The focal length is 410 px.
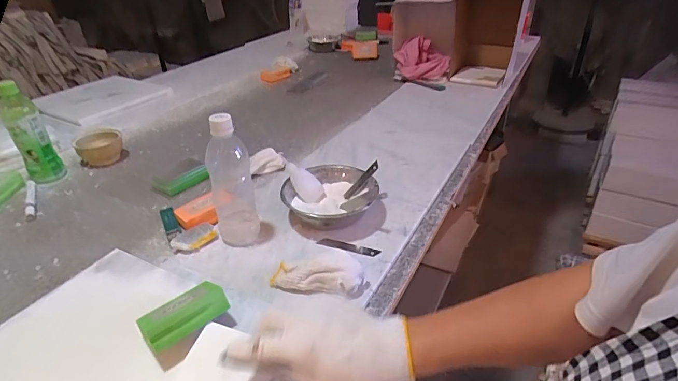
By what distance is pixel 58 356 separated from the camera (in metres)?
0.469

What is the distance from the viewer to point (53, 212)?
0.753m

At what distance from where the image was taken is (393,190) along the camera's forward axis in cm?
76.4

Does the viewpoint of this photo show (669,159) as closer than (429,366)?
No

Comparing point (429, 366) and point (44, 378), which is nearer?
point (429, 366)

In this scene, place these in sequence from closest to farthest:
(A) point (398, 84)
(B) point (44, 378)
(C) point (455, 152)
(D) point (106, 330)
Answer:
(B) point (44, 378) → (D) point (106, 330) → (C) point (455, 152) → (A) point (398, 84)

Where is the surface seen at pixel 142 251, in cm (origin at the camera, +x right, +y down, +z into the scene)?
(-31.7, 9.8, 65.6)

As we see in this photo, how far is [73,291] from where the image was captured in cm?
55.0

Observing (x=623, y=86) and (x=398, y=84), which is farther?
(x=623, y=86)

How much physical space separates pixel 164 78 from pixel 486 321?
129.0 cm

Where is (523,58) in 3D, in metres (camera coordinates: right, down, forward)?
(0.730, -0.523, 1.613)

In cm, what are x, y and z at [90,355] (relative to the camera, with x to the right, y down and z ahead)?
(-28.8, 19.2, 47.2)

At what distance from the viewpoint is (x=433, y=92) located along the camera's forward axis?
47.65 inches

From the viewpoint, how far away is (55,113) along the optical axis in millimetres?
1099

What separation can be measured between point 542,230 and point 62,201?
1.973 metres

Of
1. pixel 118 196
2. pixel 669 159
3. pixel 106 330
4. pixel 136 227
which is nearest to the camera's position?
pixel 106 330

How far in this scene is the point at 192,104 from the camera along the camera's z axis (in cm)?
120.7

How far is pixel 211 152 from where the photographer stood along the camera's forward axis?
23.18 inches

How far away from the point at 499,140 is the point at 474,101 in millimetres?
866

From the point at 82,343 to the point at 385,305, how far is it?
0.375m

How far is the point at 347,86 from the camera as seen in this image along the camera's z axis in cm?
132.9

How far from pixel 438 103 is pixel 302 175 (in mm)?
593

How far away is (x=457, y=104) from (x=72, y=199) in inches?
37.60
